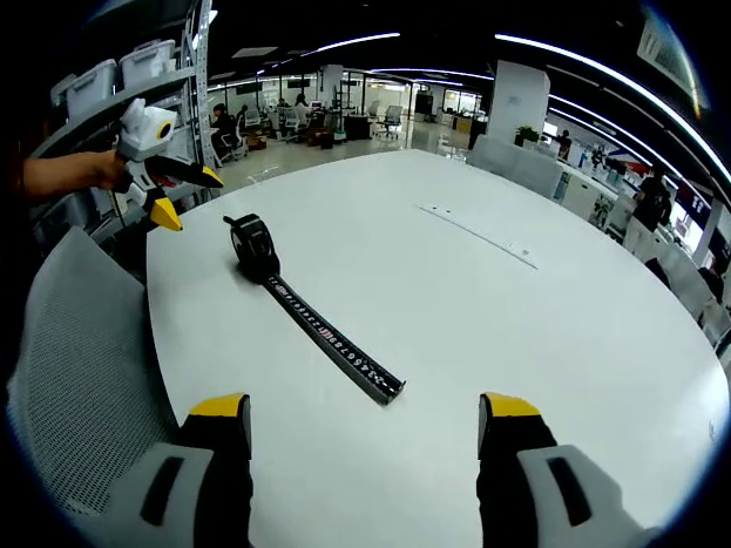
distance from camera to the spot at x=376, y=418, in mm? Around 207 mm.
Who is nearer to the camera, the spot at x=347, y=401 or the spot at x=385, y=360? The spot at x=347, y=401.
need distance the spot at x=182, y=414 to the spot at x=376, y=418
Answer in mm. Around 210 mm.
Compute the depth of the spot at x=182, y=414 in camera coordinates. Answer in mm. Around 180 mm.
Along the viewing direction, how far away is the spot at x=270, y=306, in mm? Around 310 mm.
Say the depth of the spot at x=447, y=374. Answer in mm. Around 243 mm.
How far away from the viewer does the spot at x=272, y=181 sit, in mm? Around 689 mm.
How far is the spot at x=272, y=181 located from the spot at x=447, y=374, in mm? Around 704 mm.
